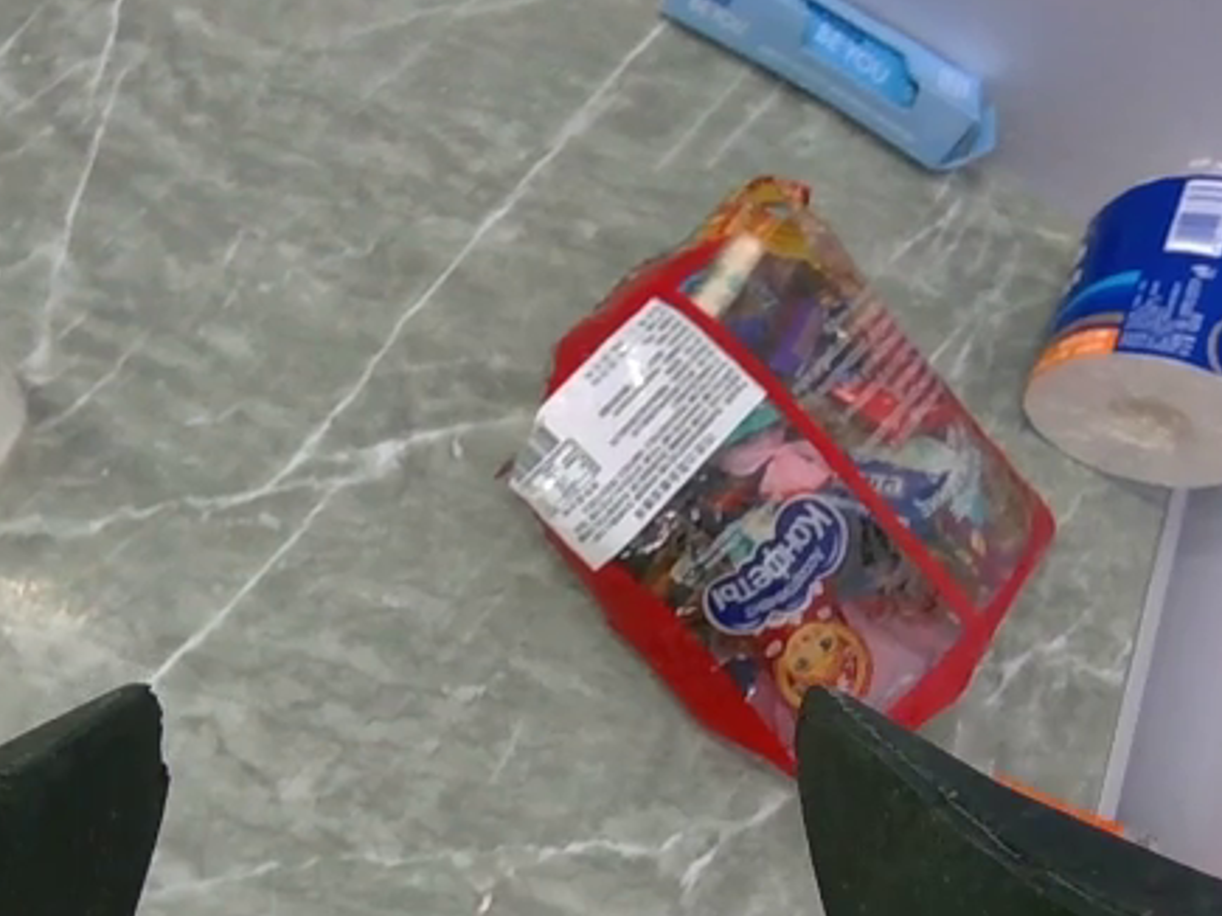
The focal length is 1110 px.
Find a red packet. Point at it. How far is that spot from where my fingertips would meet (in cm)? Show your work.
Where the fingertips would meet: at (475, 715), depth ≈ 14.9 cm
Red packet: at (785, 512), depth ≈ 43.3 cm
Ahead = object depth − fingertip depth = 43.3 − 14.9 = 28.4 cm
Right of the fingertips ≈ 11.1 cm
Down from the fingertips ≈ -4.4 cm
Distance = √(ahead² + right² + down²) = √(28.4² + 11.1² + (-4.4)²) = 30.8 cm
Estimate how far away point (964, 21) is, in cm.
49.6
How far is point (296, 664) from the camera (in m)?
0.44
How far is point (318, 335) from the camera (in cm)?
46.2
